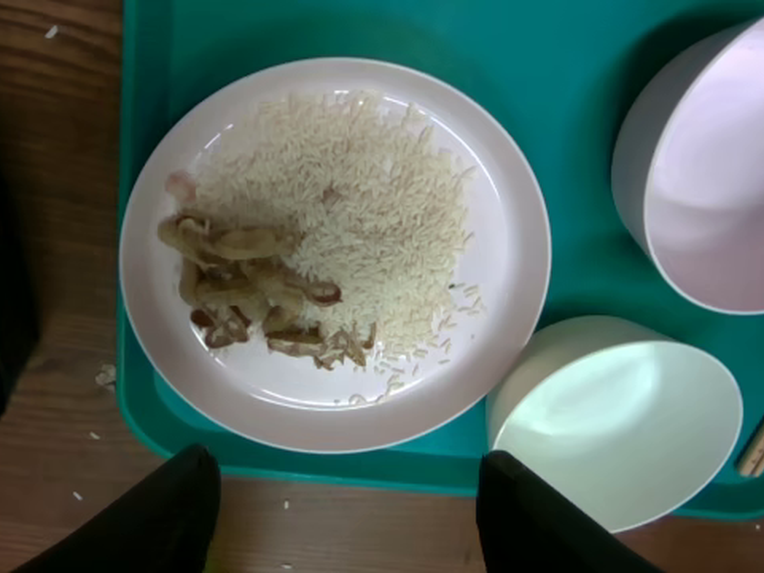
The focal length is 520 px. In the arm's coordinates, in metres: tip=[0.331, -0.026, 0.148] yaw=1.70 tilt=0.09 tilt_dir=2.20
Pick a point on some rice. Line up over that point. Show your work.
Rice: at (325, 169)
Going straight down, the gripper lands at: (323, 241)
Error right in the image ~ 0.001 m
Error up in the image ~ 0.028 m
Image right, in the arm's axes = (cos(yaw), sin(yaw)) = (cos(1.70), sin(1.70)) = (-0.129, 0.992)
Image up, in the arm's axes = (-sin(yaw), cos(yaw)) = (-0.992, -0.129)
Move = error right * image right + error up * image up = 0.001 * (-0.129, 0.992) + 0.028 * (-0.992, -0.129) = (-0.028, -0.003) m
New position = tip + move = (0.331, -0.026) + (-0.028, -0.003) = (0.303, -0.029) m
Length of the move = sqrt((-0.028)**2 + (-0.003)**2) = 0.028 m
Lined up before moving (within 0.02 m)? 0.028 >= 0.02, so no
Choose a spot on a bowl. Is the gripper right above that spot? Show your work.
Bowl: at (615, 405)
Going straight down, the gripper lands at: (323, 241)
Error right in the image ~ 0.161 m
Error up in the image ~ -0.103 m
Image right, in the arm's axes = (cos(yaw), sin(yaw)) = (cos(1.70), sin(1.70)) = (-0.129, 0.992)
Image up, in the arm's axes = (-sin(yaw), cos(yaw)) = (-0.992, -0.129)
Move = error right * image right + error up * image up = 0.161 * (-0.129, 0.992) + (-0.103) * (-0.992, -0.129) = (0.081, 0.173) m
New position = tip + move = (0.331, -0.026) + (0.081, 0.173) = (0.412, 0.147) m
Length of the move = sqrt(0.081**2 + 0.173**2) = 0.191 m
Lined up (within 0.02 m)? 0.191 >= 0.02, so no
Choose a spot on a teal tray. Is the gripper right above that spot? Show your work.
Teal tray: at (551, 61)
Going straight down, the gripper lands at: (323, 241)
Error right in the image ~ 0.094 m
Error up in the image ~ 0.071 m
Image right, in the arm's axes = (cos(yaw), sin(yaw)) = (cos(1.70), sin(1.70)) = (-0.129, 0.992)
Image up, in the arm's axes = (-sin(yaw), cos(yaw)) = (-0.992, -0.129)
Move = error right * image right + error up * image up = 0.094 * (-0.129, 0.992) + 0.071 * (-0.992, -0.129) = (-0.083, 0.084) m
New position = tip + move = (0.331, -0.026) + (-0.083, 0.084) = (0.248, 0.058) m
Length of the move = sqrt((-0.083)**2 + 0.084**2) = 0.118 m
Lined up (within 0.02 m)? 0.118 >= 0.02, so no
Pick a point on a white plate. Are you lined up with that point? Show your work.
White plate: at (282, 403)
Going straight down, the gripper lands at: (323, 241)
Error right in the image ~ -0.022 m
Error up in the image ~ -0.092 m
Image right, in the arm's axes = (cos(yaw), sin(yaw)) = (cos(1.70), sin(1.70)) = (-0.129, 0.992)
Image up, in the arm's axes = (-sin(yaw), cos(yaw)) = (-0.992, -0.129)
Move = error right * image right + error up * image up = -0.022 * (-0.129, 0.992) + (-0.092) * (-0.992, -0.129) = (0.094, -0.010) m
New position = tip + move = (0.331, -0.026) + (0.094, -0.010) = (0.425, -0.036) m
Length of the move = sqrt(0.094**2 + (-0.010)**2) = 0.095 m
Lined up (within 0.02 m)? 0.095 >= 0.02, so no
